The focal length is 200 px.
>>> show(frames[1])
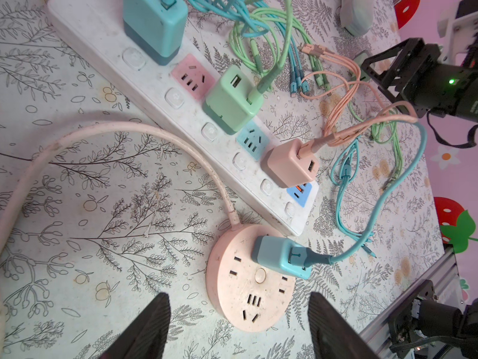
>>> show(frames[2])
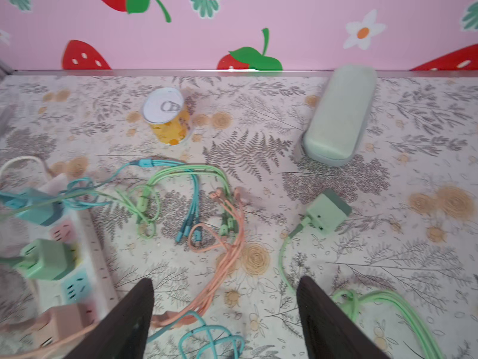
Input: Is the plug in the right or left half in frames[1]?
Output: left
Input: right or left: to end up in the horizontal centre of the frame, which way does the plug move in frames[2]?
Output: left
